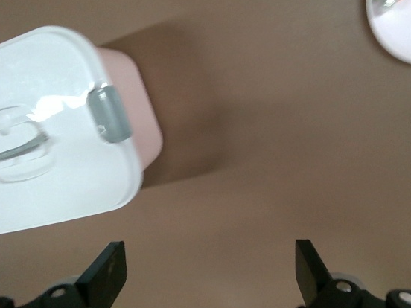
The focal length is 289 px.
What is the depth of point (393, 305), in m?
0.093
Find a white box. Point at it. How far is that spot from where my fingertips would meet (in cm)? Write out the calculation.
Where the fingertips would meet: at (210, 246), depth ~ 16.4 cm
White box: at (49, 147), depth ~ 36.5 cm
Forward = object depth - fingertip depth = 36.5 - 16.4 = 20.1 cm
Right of the fingertips ~ -21.9 cm
Down from the fingertips ~ -5.1 cm
Total distance = sqrt(forward**2 + right**2 + down**2) = sqrt(20.1**2 + (-21.9)**2 + (-5.1)**2) = 30.2 cm
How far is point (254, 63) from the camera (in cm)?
43.9
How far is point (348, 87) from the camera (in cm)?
42.2
